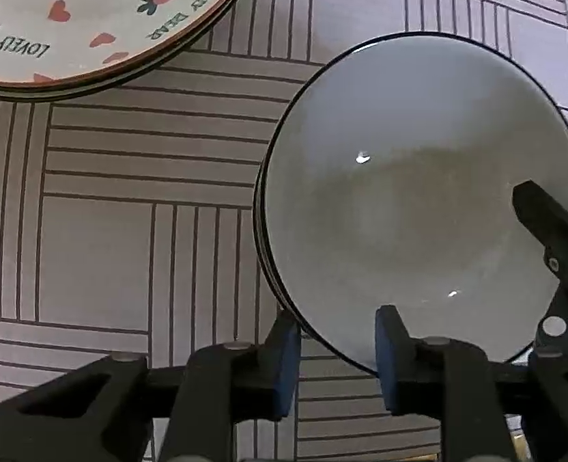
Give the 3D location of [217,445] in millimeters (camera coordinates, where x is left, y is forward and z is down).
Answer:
(10, 69, 31)

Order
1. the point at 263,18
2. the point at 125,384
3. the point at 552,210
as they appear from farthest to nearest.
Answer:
the point at 263,18 > the point at 552,210 > the point at 125,384

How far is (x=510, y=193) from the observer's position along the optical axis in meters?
0.18

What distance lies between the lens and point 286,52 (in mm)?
252

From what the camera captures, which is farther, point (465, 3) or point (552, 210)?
point (465, 3)

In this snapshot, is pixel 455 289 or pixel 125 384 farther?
pixel 455 289

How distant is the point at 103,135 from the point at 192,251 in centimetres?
7.0

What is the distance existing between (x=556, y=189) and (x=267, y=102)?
143 millimetres

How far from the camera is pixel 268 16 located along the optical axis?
25.2cm

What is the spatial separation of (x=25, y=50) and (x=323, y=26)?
15.2 centimetres

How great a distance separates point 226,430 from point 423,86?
5.21 inches

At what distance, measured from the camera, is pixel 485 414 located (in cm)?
7.2

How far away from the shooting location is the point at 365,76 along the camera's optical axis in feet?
0.52

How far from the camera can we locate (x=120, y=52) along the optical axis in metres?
0.20

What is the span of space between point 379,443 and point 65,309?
0.566 ft

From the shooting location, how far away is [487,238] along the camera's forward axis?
0.613ft

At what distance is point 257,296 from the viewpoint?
24.4 cm

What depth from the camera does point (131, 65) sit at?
192 millimetres

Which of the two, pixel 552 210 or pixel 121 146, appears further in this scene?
pixel 121 146

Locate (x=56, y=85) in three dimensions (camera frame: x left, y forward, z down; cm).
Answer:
(9.2, 18.5, -5.6)

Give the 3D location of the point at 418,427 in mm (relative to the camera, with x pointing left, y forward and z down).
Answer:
(-71, 257, 107)

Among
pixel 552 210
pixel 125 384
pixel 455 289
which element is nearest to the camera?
pixel 125 384
